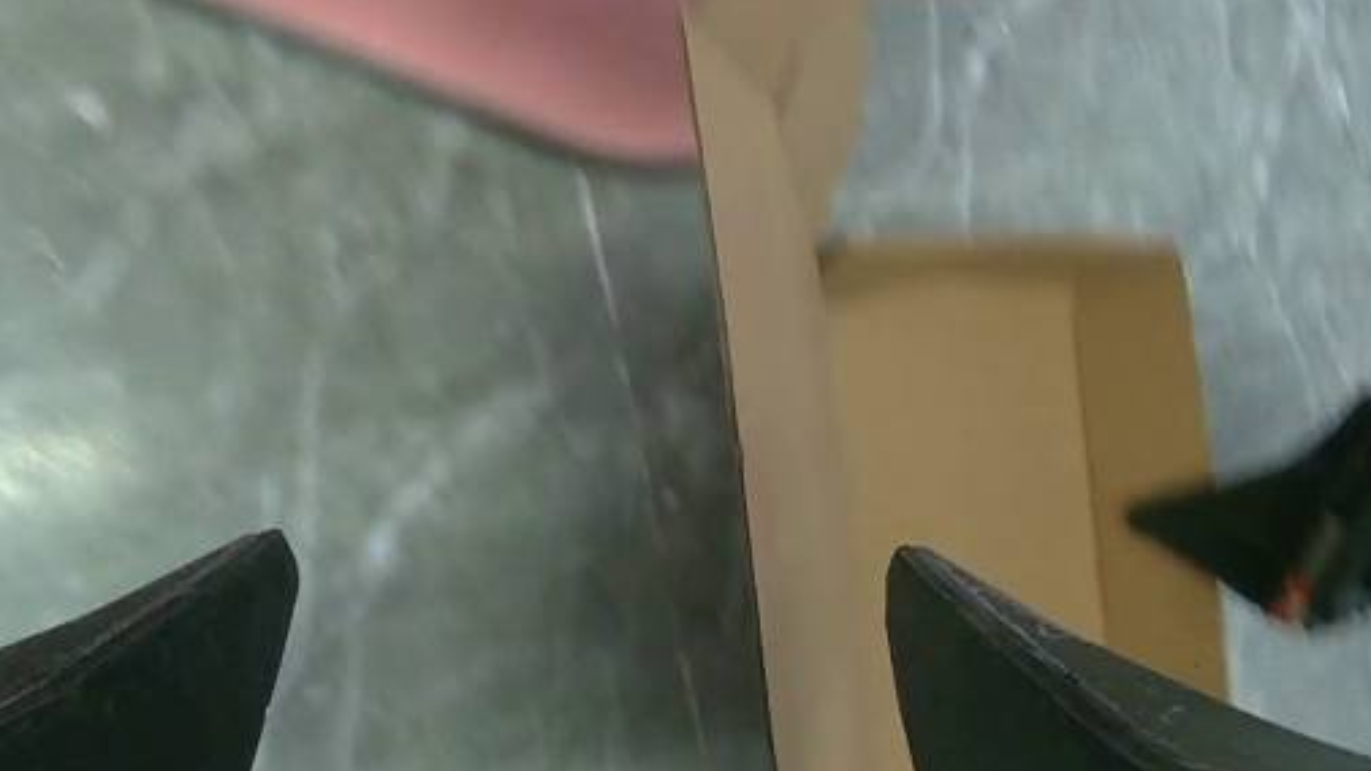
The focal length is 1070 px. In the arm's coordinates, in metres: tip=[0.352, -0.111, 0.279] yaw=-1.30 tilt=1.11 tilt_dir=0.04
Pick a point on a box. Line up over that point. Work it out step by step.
Box: at (975, 400)
Where the gripper would land: (315, 594)
Offset right in the picture ≈ 0.299 m
Offset up in the picture ≈ 0.099 m
Picture right, in the arm's axes = (cos(yaw), sin(yaw)) = (cos(-1.30), sin(-1.30)) = (0.267, -0.964)
Picture up, in the arm's axes = (-sin(yaw), cos(yaw)) = (0.964, 0.267)
Move = offset right × picture right + offset up × picture up = 0.299 × (0.267, -0.964) + 0.099 × (0.964, 0.267) = (0.175, -0.262) m
New position = tip + move = (0.352, -0.111) + (0.175, -0.262) = (0.527, -0.373) m
Length of the move = √(0.175² + (-0.262)²) = 0.315 m
Lined up already (within 0.02 m)? 0.315 ≥ 0.02, so no
